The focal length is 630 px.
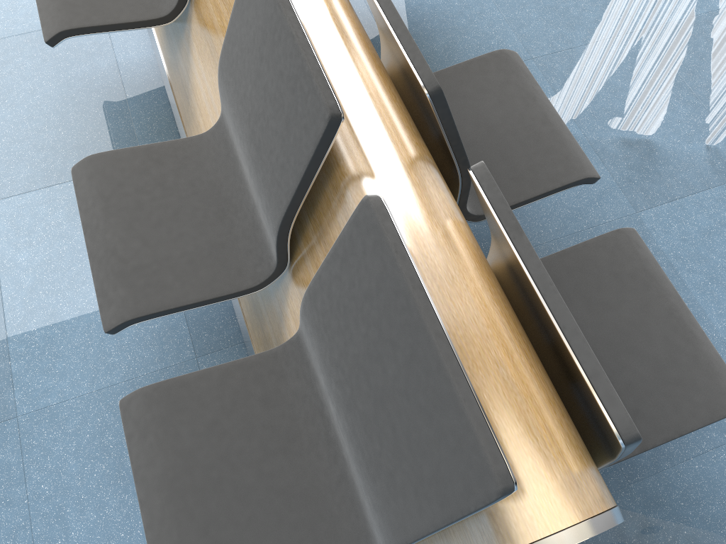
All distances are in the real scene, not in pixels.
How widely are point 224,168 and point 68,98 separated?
97 cm

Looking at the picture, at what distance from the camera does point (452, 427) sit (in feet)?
2.83

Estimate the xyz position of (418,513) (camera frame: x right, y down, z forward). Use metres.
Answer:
(0.08, 0.37, 0.96)

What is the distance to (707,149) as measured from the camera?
221 centimetres

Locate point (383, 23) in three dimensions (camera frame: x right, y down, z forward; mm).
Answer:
(42, -504, 1274)

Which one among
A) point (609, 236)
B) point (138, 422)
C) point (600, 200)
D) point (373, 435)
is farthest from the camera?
point (600, 200)

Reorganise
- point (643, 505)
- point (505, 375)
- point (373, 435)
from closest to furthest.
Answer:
point (505, 375) → point (373, 435) → point (643, 505)

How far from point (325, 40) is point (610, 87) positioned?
1.45 m

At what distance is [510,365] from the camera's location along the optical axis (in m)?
0.98

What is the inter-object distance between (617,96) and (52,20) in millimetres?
1911

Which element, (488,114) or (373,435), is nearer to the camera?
(373,435)

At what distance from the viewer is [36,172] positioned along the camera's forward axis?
2073 millimetres

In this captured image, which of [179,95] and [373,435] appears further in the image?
[179,95]

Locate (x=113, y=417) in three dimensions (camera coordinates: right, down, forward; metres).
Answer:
(-0.68, 0.40, 1.71)

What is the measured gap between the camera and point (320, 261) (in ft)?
4.30

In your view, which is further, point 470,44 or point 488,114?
point 470,44

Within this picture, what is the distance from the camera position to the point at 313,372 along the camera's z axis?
1325 millimetres

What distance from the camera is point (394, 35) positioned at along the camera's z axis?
3.85 ft

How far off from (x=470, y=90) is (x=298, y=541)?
1.25 meters

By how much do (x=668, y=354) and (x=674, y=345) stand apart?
28 millimetres

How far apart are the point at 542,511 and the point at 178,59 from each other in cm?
180

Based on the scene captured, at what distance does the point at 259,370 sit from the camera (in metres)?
1.38

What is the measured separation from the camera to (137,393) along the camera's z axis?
1328 mm
